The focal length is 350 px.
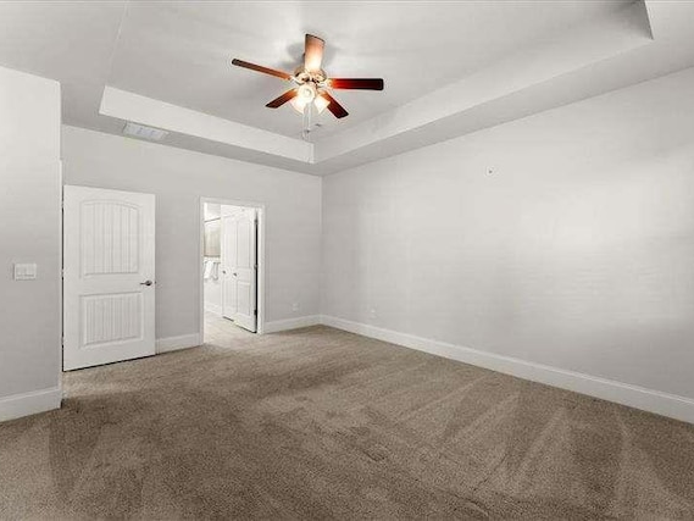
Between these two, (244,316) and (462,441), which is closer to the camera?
(462,441)

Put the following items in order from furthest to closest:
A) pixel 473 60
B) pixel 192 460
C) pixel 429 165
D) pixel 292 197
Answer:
pixel 292 197, pixel 429 165, pixel 473 60, pixel 192 460

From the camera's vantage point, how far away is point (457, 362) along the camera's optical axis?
13.6 feet

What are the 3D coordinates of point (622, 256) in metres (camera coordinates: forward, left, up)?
(3.00, -2.45, 0.03)

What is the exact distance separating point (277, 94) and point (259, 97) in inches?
8.7

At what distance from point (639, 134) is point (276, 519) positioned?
3.88m

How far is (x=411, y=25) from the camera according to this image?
2682mm

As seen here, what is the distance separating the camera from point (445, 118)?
370 cm

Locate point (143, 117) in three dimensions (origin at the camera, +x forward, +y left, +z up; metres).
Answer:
(3.93, 2.26, 1.59)

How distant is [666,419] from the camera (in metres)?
2.69

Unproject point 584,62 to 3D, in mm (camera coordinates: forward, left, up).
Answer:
(2655, -1867, 1550)

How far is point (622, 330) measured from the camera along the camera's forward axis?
2.99 m

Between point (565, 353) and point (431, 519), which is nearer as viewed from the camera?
point (431, 519)

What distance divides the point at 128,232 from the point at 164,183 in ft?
2.68

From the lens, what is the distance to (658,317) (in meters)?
2.81

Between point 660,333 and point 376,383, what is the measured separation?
98.4 inches

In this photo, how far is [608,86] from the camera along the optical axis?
2949mm

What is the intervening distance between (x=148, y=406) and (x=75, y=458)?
75 centimetres

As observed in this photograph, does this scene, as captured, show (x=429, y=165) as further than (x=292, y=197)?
No

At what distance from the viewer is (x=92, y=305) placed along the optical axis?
13.3 ft

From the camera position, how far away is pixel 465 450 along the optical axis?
7.53ft

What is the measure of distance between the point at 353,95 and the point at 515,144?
187 centimetres

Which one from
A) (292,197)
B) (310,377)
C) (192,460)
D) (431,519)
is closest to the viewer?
(431,519)
